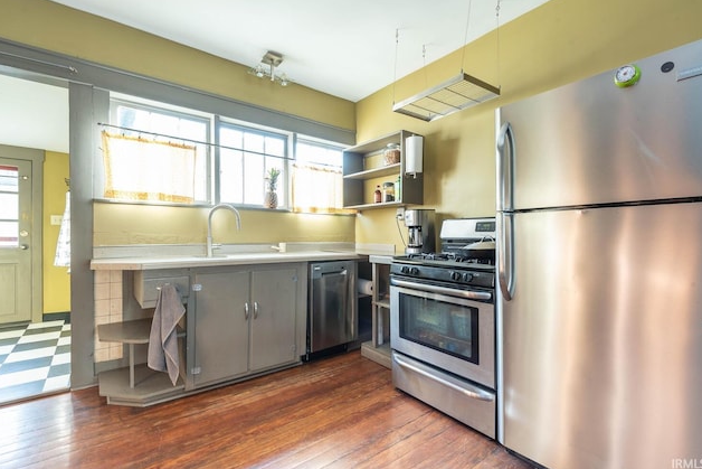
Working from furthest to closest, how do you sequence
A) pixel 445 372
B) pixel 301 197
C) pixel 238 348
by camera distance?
pixel 301 197
pixel 238 348
pixel 445 372

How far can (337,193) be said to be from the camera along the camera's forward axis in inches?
147

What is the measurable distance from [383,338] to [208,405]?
165 centimetres

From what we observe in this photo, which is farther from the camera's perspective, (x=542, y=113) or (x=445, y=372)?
(x=445, y=372)

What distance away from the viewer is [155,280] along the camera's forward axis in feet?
7.04

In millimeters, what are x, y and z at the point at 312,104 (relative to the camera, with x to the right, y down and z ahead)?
(-433, -1461, 3578)

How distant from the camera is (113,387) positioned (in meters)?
2.24

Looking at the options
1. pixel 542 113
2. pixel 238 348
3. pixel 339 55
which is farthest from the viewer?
pixel 339 55

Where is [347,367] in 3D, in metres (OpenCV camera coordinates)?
(-0.03, 1.17, 2.80)

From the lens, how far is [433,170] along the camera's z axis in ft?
9.89

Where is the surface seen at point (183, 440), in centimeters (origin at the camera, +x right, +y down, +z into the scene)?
(-94, 116, 180)

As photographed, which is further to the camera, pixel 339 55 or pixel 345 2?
pixel 339 55

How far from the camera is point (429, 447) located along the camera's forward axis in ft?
5.79

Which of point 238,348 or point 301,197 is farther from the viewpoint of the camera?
point 301,197

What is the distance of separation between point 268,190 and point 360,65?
1533 millimetres

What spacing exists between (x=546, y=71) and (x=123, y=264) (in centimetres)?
321

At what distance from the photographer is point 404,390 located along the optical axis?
91.8 inches

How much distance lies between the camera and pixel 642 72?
4.14 feet

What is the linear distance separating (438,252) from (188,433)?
229 centimetres

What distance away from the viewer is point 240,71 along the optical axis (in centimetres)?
309

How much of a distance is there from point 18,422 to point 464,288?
2.83 meters

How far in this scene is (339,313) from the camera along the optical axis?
3043 mm

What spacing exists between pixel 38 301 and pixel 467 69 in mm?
5717
